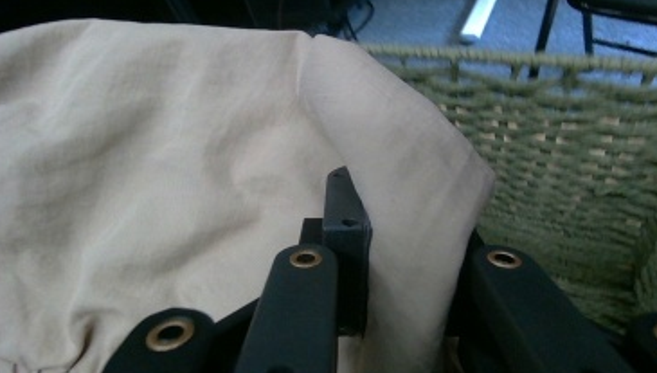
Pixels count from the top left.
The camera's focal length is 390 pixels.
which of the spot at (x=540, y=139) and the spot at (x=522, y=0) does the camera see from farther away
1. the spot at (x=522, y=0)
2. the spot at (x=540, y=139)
1.
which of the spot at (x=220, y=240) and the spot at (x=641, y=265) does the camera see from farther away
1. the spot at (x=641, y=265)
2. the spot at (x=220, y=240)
1.
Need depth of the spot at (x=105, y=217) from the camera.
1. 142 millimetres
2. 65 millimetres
1.
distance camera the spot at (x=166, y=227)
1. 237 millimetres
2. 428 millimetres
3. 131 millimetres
3.
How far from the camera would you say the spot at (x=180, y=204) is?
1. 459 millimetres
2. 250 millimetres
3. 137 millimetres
3.
